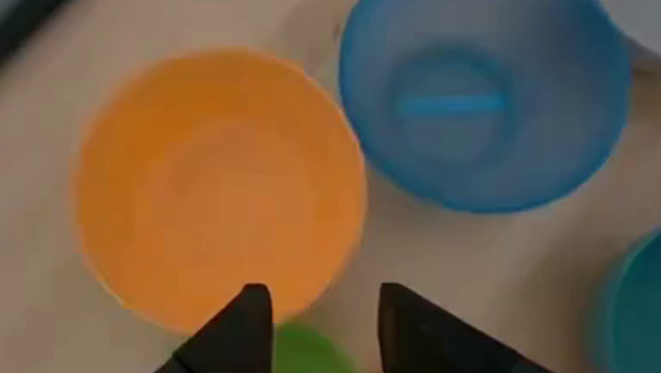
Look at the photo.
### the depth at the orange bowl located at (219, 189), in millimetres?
Around 375 mm

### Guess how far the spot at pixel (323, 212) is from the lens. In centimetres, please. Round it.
Around 36 cm

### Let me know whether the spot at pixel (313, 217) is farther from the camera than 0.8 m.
No

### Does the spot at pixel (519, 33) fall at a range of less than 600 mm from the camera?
Yes

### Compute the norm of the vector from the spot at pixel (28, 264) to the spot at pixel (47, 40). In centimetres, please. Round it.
Around 16 cm

